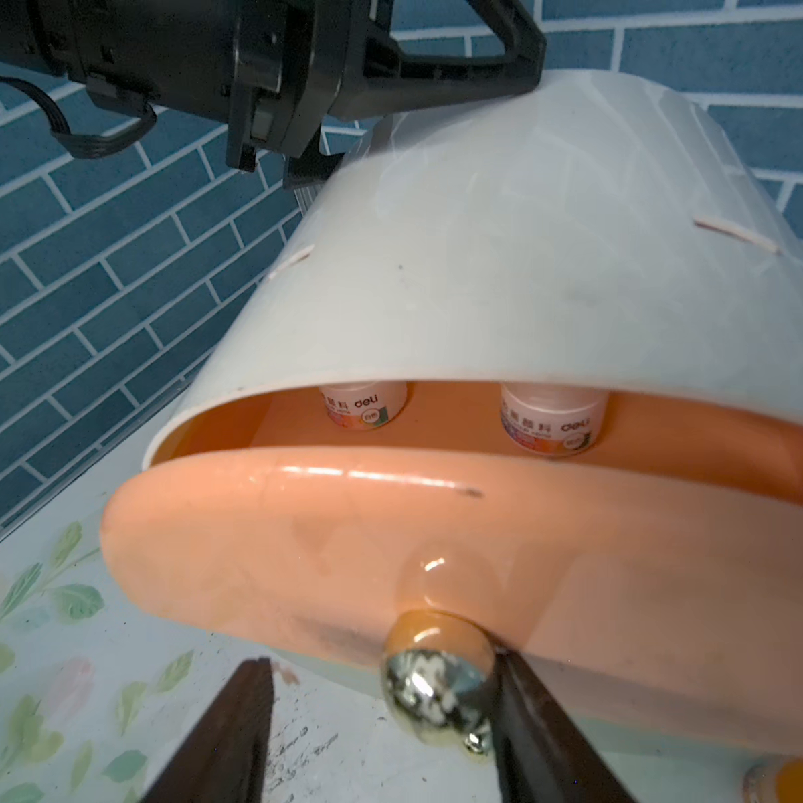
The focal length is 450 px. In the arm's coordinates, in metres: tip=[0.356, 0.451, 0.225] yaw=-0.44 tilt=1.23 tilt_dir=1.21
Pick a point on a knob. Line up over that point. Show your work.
Knob: at (439, 684)
Where the gripper would land: (451, 800)
Gap right in the picture ~ 0.016 m (as if seen from straight overhead; perspective puts the point's pixel left of the landing spot)
Gap up in the picture ~ -0.006 m (as if seen from straight overhead; perspective puts the point's pixel above the landing spot)
Picture right, in the arm's axes = (cos(yaw), sin(yaw)) = (cos(-0.44), sin(-0.44)) = (0.905, -0.426)
Picture up, in the arm's axes = (-sin(yaw), cos(yaw)) = (0.426, 0.905)
Move = gap right * picture right + gap up * picture up = 0.016 * (0.905, -0.426) + (-0.006) * (0.426, 0.905) = (0.012, -0.012) m
Target = tip + move = (0.356, 0.451) + (0.012, -0.012) = (0.368, 0.439) m
Distance to move = sqrt(0.012**2 + (-0.012)**2) = 0.017 m
Already lined up (within 0.02 m)? 0.017 < 0.02, so yes
